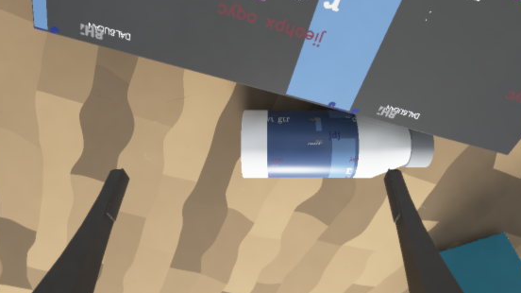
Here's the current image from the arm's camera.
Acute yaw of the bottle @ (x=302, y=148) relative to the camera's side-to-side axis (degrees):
1
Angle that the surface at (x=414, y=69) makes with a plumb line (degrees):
90
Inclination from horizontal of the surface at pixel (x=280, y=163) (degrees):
3
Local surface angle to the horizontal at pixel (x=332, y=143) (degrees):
36
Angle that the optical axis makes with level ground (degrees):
54
